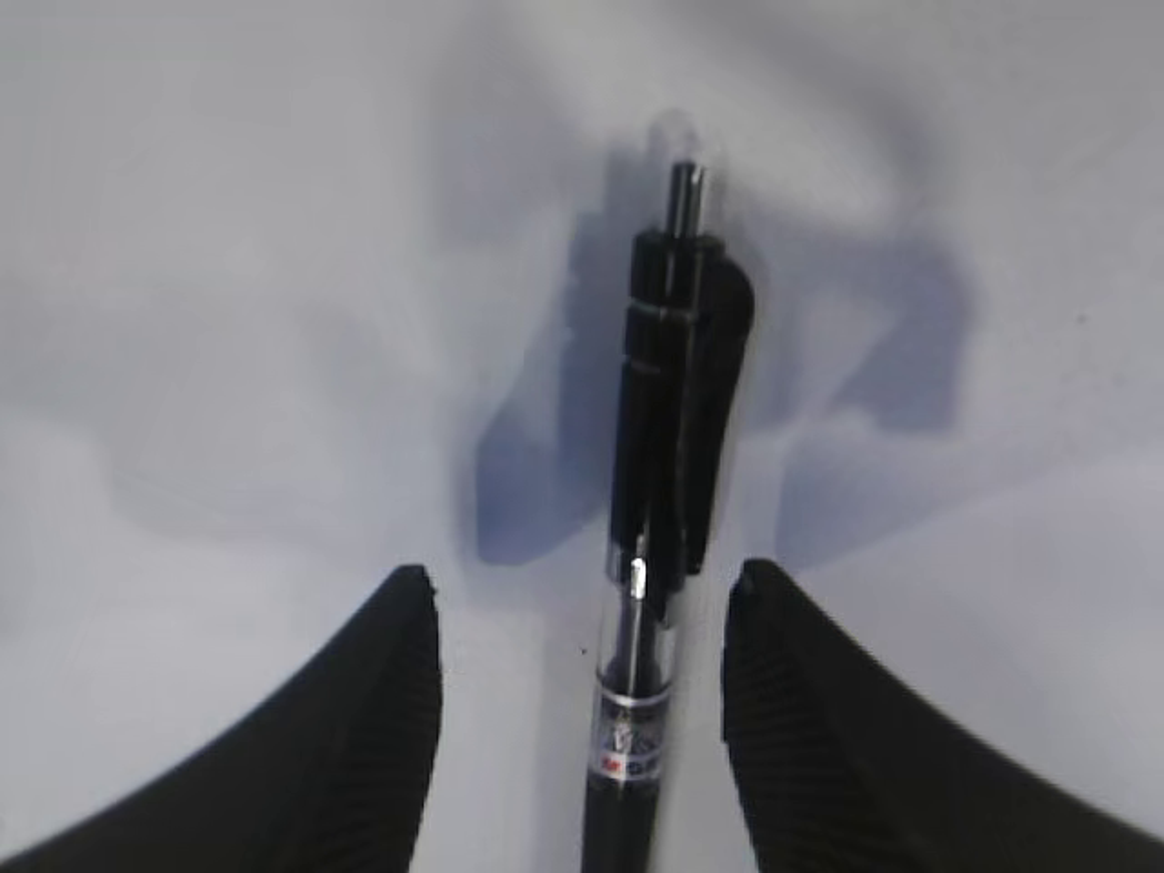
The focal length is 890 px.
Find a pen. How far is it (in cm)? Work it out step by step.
Location: (659, 548)
Endpoints: (611, 513), (712, 522)
Apparent span = sqrt((712 - 611)^2 + (522 - 513)^2) = 101 px
Real span: about 1.5 cm
Distance = focal length * real span / apparent span = 890 * 1.5 / 101 = 13.2 cm
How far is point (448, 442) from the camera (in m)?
0.13
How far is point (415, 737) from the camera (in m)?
0.10
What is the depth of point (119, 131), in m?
0.12
